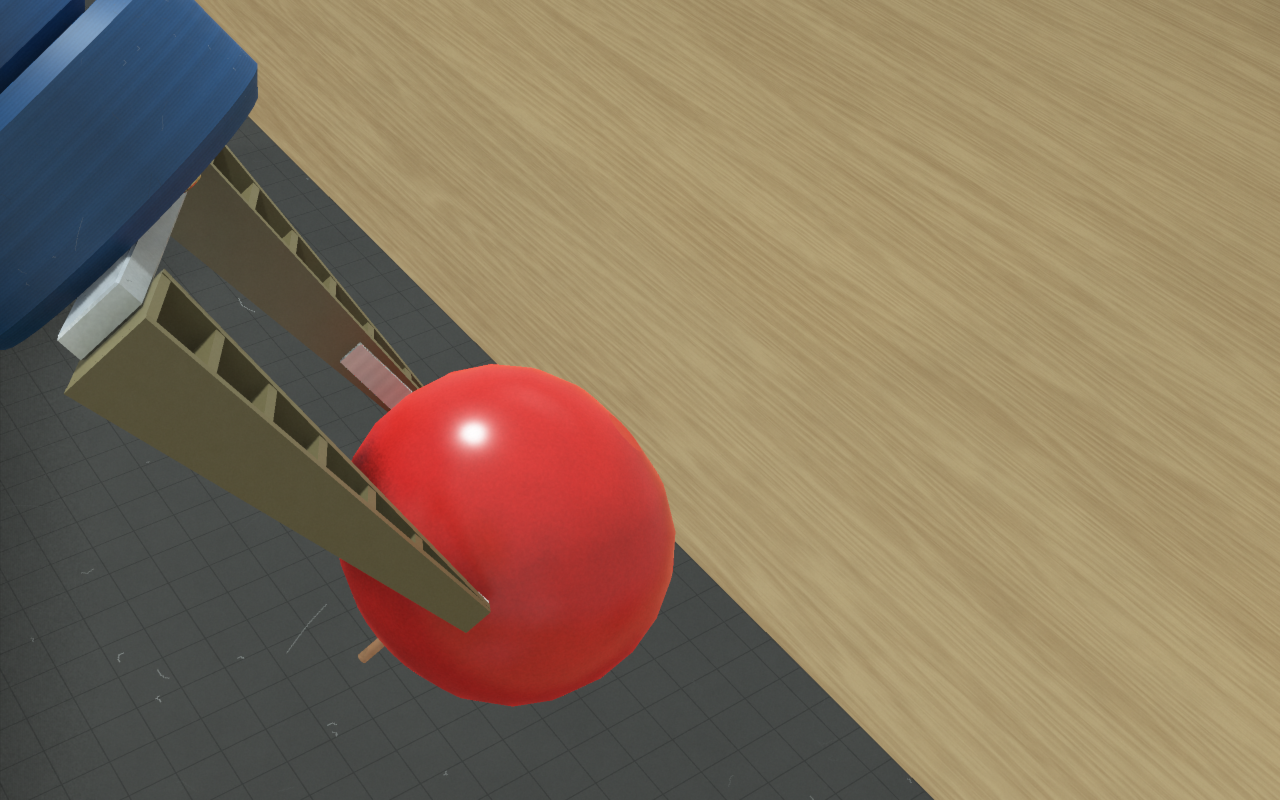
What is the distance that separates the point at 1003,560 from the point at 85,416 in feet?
4.758

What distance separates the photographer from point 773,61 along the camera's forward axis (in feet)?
9.380

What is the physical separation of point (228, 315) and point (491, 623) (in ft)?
1.387

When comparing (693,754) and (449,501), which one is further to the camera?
(693,754)

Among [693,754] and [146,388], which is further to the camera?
[693,754]

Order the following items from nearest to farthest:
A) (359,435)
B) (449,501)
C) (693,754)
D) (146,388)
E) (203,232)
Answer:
(146,388) < (449,501) < (203,232) < (693,754) < (359,435)

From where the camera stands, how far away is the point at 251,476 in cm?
27.7

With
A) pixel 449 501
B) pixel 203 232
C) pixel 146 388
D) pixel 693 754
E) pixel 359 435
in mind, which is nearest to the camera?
pixel 146 388

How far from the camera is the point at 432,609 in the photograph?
1.006 ft

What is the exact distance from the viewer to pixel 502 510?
316mm

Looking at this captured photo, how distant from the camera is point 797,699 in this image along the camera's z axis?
554 millimetres

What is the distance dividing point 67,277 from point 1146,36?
9.929 ft

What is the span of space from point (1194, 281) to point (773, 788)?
206.1 cm

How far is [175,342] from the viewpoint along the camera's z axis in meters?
0.259

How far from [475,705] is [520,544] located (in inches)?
9.57

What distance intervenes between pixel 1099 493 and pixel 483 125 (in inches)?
47.27

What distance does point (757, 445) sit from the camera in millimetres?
2053

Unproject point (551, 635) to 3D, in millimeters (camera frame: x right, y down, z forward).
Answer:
(-18, 48, 322)

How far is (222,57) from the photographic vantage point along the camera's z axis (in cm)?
29.4

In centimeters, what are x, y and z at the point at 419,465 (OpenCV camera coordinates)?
(-4.5, 1.3, 32.3)

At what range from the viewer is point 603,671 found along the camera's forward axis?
1.122 feet

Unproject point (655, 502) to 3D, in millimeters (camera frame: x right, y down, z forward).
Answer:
(3, 22, 340)
